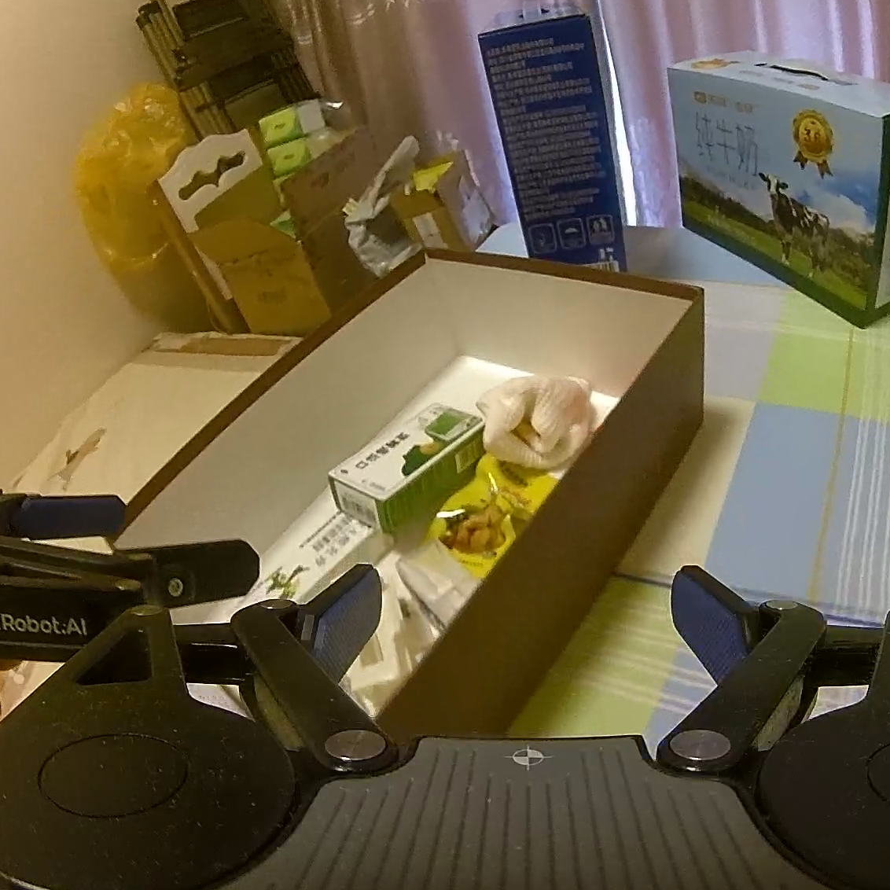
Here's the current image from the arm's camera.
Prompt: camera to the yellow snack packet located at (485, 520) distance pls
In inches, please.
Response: 14.4 in or so.

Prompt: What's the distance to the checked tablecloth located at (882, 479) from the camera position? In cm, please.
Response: 33.8 cm, roughly.

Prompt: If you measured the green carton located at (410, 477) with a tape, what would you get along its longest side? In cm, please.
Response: 11.1 cm or so.

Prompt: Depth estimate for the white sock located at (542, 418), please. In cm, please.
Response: The white sock located at (542, 418) sits about 39.4 cm away.

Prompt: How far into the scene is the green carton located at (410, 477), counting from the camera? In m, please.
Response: Roughly 0.366 m from the viewpoint.

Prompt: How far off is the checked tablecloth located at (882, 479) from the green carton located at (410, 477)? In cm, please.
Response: Somewhere around 31.0 cm.

